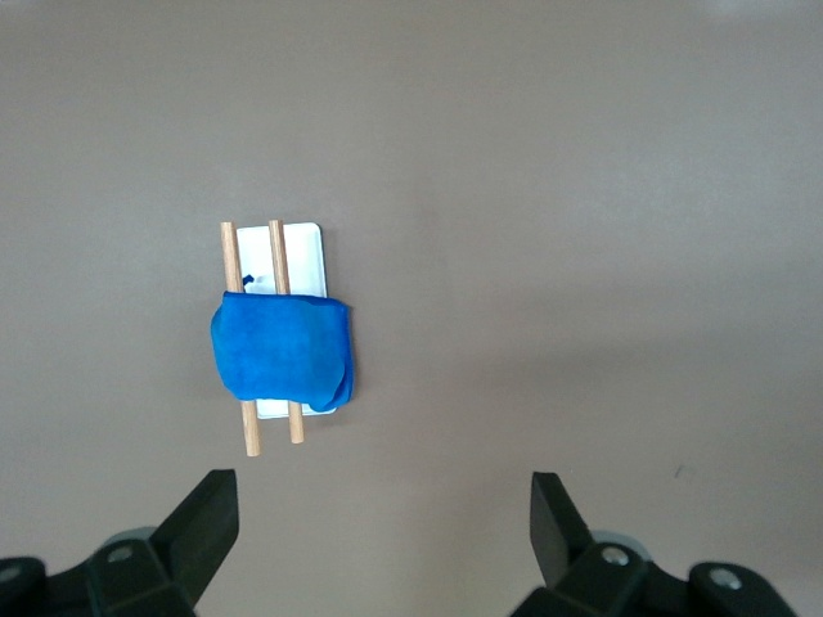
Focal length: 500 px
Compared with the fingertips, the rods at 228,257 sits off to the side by 17.5 cm to the left.
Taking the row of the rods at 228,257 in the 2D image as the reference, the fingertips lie below it.
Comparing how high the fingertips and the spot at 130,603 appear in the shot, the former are higher.
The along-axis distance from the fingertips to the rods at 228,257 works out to 33.6 cm.
